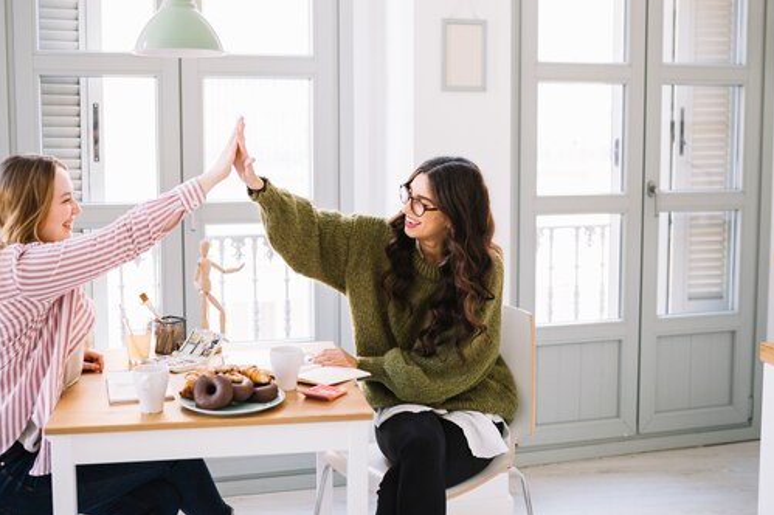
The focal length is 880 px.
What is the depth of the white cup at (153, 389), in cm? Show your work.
Edges: (151, 363), (151, 415)
True size ≈ 10.5 cm
Apparent size = 415 − 363 = 52 px
Depth = focal length × true size / apparent size = 880 × 10.5 / 52 = 177.7 cm
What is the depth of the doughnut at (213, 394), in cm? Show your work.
Edges: (192, 391), (233, 391)
True size ≈ 8.5 cm
Apparent size = 233 − 192 = 41 px
Depth = focal length × true size / apparent size = 880 × 8.5 / 41 = 182.4 cm
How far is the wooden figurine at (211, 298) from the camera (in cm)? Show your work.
Edges: (204, 239), (225, 336)
True size ≈ 26.3 cm
Apparent size = √((225 − 204)² + (336 − 239)²) = 99 px
Depth = focal length × true size / apparent size = 880 × 26.3 / 99 = 233.8 cm
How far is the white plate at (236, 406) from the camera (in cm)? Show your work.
Edges: (181, 408), (285, 398)
True size ≈ 21.6 cm
Apparent size = √((285 − 181)² + (408 − 398)²) = 104 px
Depth = focal length × true size / apparent size = 880 × 21.6 / 104 = 182.8 cm
